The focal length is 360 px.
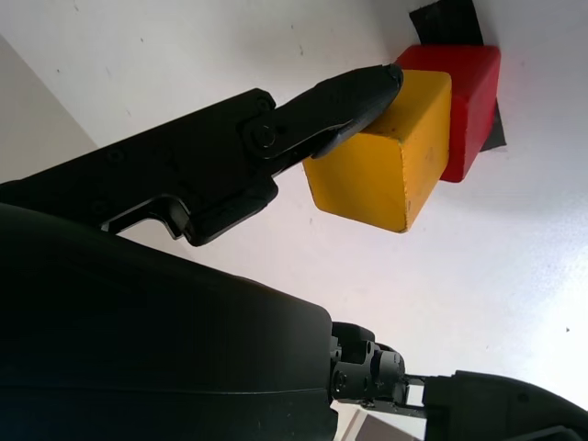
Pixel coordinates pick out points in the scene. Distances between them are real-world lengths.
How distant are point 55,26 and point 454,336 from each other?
535 millimetres

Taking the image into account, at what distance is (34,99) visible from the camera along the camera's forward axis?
525 mm

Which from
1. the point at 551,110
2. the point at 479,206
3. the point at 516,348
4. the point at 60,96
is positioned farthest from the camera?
the point at 60,96

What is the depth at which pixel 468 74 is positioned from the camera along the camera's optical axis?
0.510 ft

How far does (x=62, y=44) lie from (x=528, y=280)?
519mm

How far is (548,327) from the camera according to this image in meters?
0.280

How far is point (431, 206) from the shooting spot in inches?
10.38

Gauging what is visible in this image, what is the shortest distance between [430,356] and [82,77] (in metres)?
0.536

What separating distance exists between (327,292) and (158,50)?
0.326 metres

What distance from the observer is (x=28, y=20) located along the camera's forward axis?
1.354 ft

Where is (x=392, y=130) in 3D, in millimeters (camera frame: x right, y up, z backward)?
(29, 29, -116)

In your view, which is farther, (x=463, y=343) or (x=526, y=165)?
(x=463, y=343)

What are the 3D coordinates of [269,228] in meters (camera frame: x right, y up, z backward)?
(-0.038, -0.008, -0.428)

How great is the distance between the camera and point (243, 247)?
0.507 m

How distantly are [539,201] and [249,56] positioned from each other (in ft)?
0.705

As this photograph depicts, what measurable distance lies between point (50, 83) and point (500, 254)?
0.593m

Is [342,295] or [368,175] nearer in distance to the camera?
[368,175]

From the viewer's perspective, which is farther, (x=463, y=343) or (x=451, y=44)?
(x=463, y=343)

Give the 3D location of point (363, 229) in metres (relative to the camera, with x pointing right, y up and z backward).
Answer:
(0.056, -0.007, -0.330)

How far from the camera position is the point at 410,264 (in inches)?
12.86

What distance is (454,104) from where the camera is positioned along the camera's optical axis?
0.148 metres

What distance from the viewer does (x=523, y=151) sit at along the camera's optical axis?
198mm

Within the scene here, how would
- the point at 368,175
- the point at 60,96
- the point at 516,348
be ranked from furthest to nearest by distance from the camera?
1. the point at 60,96
2. the point at 516,348
3. the point at 368,175
